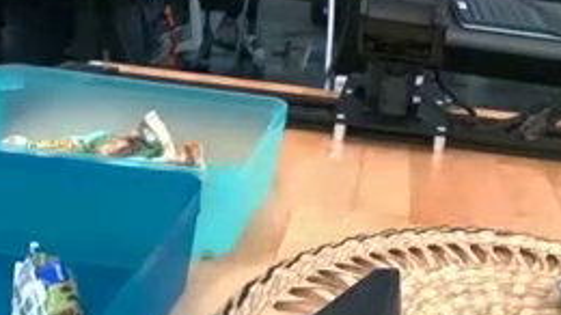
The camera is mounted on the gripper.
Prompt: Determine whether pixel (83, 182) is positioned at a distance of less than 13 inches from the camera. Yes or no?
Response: no

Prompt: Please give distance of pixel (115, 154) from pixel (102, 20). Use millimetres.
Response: About 1853 millimetres.

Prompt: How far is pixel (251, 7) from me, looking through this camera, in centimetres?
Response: 113.9 centimetres.

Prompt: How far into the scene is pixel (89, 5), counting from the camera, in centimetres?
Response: Close to 234.4 centimetres.

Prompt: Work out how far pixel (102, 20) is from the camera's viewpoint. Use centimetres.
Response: The camera is 237.4 centimetres from pixel (102, 20).

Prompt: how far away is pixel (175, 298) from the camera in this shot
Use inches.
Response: It's 16.9 inches away.

